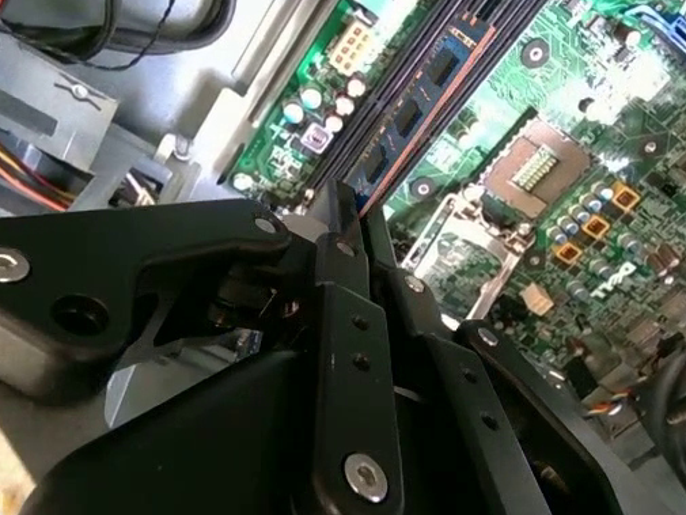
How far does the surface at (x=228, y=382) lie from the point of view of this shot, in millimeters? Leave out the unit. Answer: 77
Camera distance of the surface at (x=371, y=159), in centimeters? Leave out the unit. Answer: 15.0
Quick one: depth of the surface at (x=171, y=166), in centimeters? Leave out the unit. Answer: 23.3
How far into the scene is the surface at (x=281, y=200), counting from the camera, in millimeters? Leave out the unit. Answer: 253
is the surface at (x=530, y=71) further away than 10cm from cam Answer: Yep
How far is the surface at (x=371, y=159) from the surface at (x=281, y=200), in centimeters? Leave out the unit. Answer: 11.0
